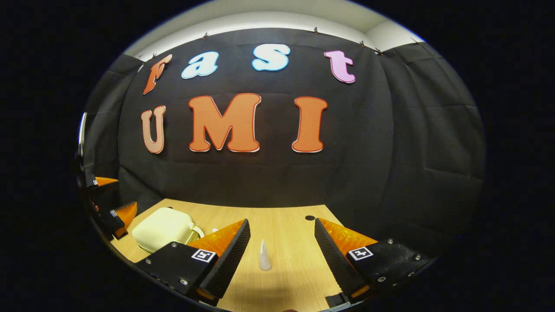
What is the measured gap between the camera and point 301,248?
1.424ft

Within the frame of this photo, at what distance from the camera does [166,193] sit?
0.69 m

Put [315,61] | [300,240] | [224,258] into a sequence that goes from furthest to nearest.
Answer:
[315,61] > [300,240] > [224,258]

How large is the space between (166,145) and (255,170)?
1.771ft

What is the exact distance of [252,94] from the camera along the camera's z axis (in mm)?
581

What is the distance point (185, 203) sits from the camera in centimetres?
73.4

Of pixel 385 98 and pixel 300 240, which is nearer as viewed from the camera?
pixel 300 240

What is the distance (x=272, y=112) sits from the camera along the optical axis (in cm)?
62.3

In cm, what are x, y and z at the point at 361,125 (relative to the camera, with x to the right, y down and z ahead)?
(49.3, -23.0, 69.7)

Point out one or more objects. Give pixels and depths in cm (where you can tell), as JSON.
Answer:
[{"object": "suitcase", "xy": [162, 227]}, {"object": "tabletop", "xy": [286, 217], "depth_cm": 67.9}, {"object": "tube", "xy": [265, 255], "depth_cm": 27.8}]

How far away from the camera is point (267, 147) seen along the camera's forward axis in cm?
67.4

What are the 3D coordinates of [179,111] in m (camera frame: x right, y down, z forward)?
(-0.513, -0.285, 0.553)

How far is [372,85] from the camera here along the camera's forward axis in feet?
1.98

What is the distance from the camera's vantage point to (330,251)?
0.08 meters

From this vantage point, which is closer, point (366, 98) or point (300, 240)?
point (300, 240)

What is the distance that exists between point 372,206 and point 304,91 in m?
0.86

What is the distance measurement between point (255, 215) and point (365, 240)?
694 mm

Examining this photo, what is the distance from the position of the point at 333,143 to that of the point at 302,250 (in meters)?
0.61
